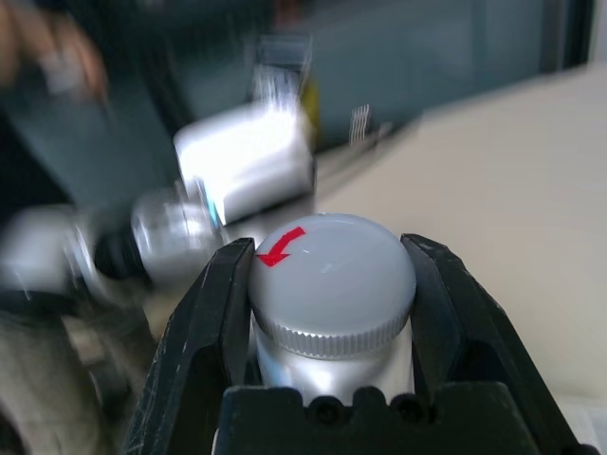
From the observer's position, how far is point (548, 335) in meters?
0.278

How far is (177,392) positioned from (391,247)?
72 millimetres

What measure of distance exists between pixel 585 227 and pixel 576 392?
18.9cm

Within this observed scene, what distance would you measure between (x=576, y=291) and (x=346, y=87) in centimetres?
108.7

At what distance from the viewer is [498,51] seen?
1357 mm

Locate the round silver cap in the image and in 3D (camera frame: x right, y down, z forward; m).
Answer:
[332,269], at (0.011, 0.012, 0.107)

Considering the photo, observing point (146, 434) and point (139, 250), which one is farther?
point (139, 250)

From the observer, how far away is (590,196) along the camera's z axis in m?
0.391

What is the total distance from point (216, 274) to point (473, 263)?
326mm

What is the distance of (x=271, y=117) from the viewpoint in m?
0.141

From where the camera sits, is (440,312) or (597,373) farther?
(597,373)

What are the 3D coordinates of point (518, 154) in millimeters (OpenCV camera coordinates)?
(305, -100, 501)

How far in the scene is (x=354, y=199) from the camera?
51.9 centimetres

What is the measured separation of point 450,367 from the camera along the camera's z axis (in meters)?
0.082

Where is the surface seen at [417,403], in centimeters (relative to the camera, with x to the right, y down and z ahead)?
(2.0, 2.9, 6.0)

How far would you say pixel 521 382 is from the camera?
6.9 centimetres

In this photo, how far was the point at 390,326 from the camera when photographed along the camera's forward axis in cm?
9.8

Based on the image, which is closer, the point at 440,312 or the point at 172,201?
the point at 440,312
